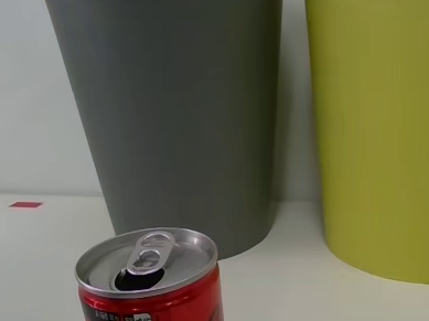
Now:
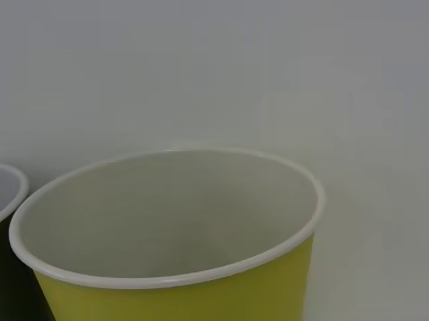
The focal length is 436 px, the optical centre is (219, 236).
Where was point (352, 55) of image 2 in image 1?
out of view
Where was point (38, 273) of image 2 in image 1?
out of view
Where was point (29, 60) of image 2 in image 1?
out of view
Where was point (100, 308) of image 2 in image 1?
out of view
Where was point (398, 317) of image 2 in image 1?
out of view
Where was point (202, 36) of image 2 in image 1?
out of view
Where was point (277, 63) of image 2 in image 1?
out of view
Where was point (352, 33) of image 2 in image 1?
out of view
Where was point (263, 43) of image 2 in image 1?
out of view
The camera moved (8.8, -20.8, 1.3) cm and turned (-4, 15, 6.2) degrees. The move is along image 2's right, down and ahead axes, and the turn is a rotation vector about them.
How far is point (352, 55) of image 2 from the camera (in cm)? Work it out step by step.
Match in image 1: out of view, so can't triangulate
Depth by eye ≈ 34.6 cm
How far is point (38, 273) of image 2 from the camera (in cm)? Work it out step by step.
Match in image 1: out of view, so can't triangulate
Depth by eye ≈ 23.5 cm
